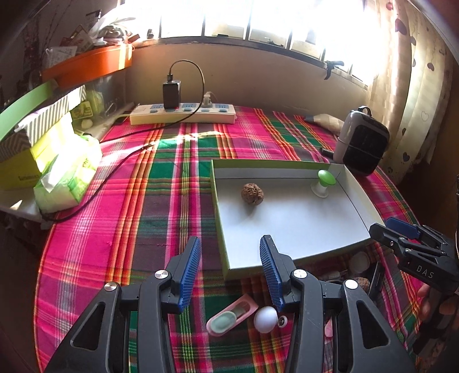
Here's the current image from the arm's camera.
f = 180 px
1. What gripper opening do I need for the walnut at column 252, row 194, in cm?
2.9 centimeters
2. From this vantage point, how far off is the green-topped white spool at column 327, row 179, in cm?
23.9 centimeters
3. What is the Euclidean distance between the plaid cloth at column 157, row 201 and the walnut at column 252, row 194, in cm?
12.1 centimeters
